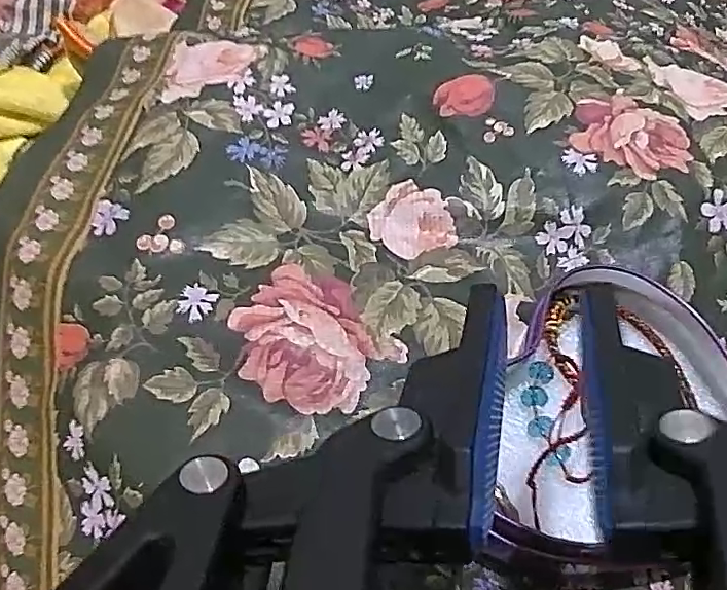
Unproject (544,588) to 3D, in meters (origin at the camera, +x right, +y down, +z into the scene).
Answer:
(0.045, 0.088, 0.166)

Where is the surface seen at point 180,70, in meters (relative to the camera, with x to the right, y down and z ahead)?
(-0.098, -0.106, 0.300)

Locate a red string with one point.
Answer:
(556, 444)

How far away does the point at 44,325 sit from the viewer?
216 mm

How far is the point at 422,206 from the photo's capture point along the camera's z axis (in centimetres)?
24.7

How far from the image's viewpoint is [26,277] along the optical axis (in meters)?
0.225

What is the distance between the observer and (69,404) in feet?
0.658

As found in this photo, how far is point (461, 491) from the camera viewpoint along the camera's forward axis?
0.077 m

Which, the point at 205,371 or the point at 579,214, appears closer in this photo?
the point at 205,371

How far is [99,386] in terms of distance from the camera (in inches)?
7.89

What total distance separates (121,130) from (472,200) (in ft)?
0.542

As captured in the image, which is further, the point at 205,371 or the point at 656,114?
the point at 656,114

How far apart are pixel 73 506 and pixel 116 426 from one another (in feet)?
0.115

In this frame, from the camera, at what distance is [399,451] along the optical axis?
81mm

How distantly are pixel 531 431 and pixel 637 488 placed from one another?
3.93 inches

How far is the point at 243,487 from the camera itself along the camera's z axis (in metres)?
0.080

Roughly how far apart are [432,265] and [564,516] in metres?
0.109

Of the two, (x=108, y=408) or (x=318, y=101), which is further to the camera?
(x=318, y=101)
